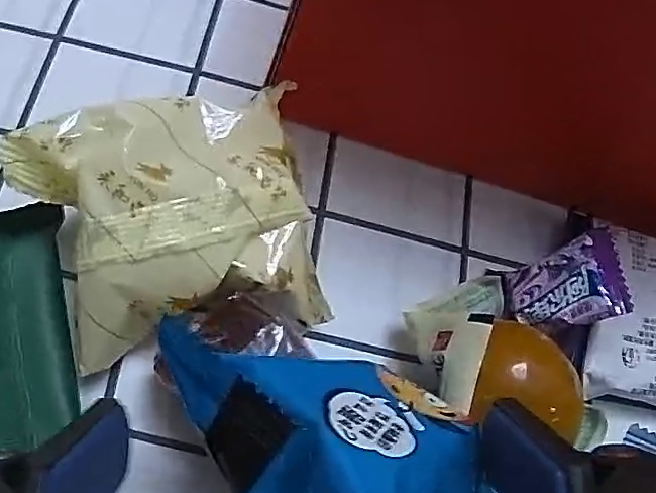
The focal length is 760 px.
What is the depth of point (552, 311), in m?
0.213
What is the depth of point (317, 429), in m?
0.128
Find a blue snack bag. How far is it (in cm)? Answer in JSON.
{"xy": [344, 468], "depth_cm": 12.4}
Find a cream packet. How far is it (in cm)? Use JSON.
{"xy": [184, 216], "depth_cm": 18.1}
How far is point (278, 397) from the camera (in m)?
0.134
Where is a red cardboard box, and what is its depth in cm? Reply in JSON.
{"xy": [576, 74], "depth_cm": 18.9}
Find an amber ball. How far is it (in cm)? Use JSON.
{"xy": [528, 378], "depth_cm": 18.8}
